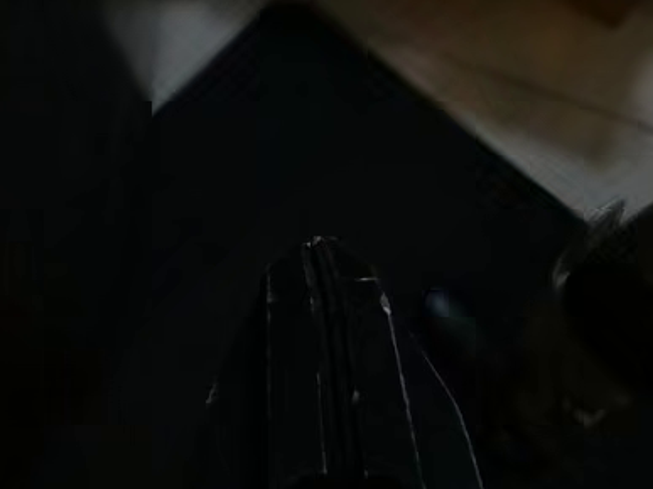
Check whether the distance from the camera to the point at x=535, y=128 exceeds 100 centimetres. (yes/no)
Answer: No.
the point at x=434, y=69 further than 41 centimetres from cam
(yes/no)
Answer: Yes.
Who's farther from the camera here, the point at x=582, y=383 or the point at x=183, y=24?
Answer: The point at x=183, y=24.
